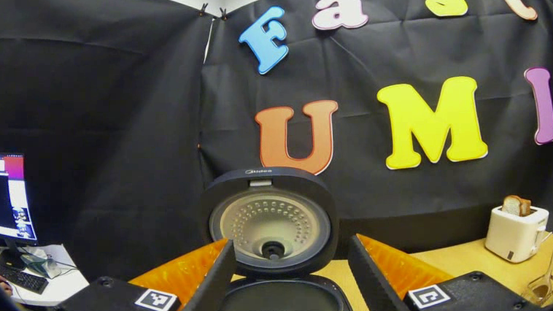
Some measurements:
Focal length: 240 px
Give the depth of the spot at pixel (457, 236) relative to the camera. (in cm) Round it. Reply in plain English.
The camera sees the spot at pixel (457, 236) at a depth of 53 centimeters.

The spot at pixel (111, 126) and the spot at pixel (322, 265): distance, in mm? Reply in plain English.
Measured in 3D, the distance from the spot at pixel (111, 126) to the spot at pixel (322, 265) is 826 millimeters.

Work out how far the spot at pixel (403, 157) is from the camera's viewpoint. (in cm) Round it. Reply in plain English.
In this image, the depth of the spot at pixel (403, 157) is roughly 60 centimeters.

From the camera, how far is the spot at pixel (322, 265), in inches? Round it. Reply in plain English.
The depth of the spot at pixel (322, 265) is 14 inches.

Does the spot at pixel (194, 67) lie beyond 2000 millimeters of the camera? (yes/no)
no

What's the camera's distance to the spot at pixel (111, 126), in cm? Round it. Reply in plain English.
Measured from the camera, the spot at pixel (111, 126) is 69 centimeters away.

